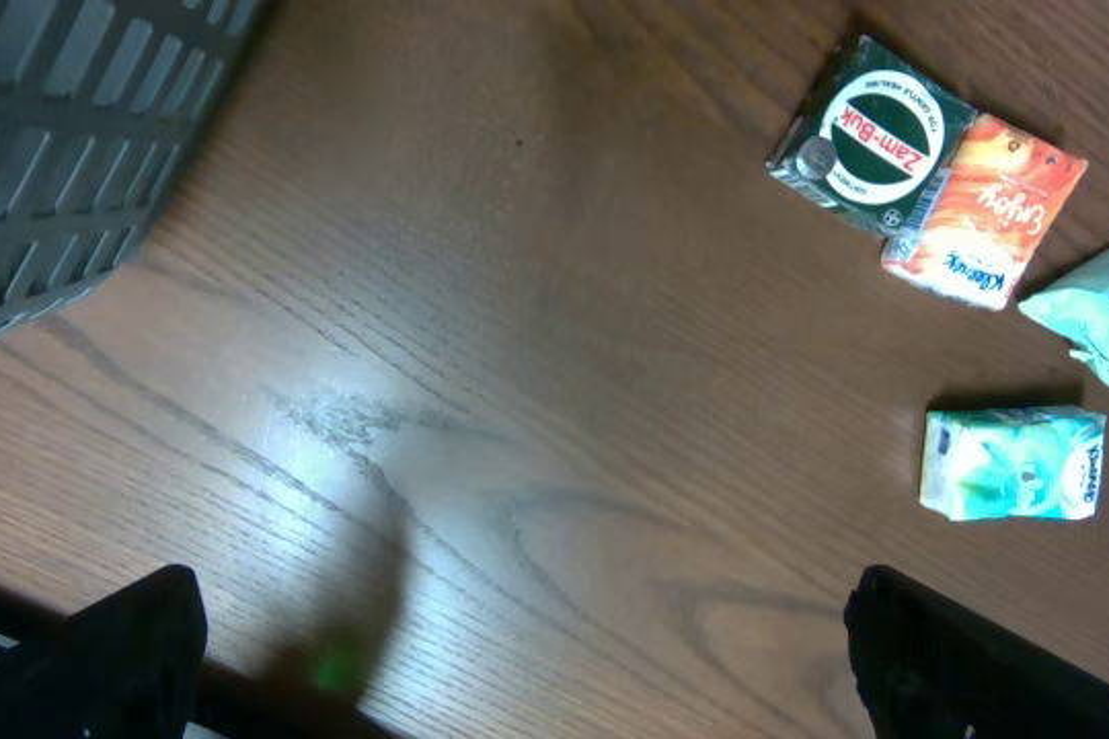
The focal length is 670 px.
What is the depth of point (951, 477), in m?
0.324
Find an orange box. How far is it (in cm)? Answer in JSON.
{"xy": [1011, 175], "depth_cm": 28.7}
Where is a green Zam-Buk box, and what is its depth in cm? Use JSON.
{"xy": [877, 126], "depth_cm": 28.7}
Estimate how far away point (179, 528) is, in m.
0.343
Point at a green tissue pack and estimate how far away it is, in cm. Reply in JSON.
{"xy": [1011, 460], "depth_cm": 31.9}
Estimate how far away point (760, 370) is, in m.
0.335
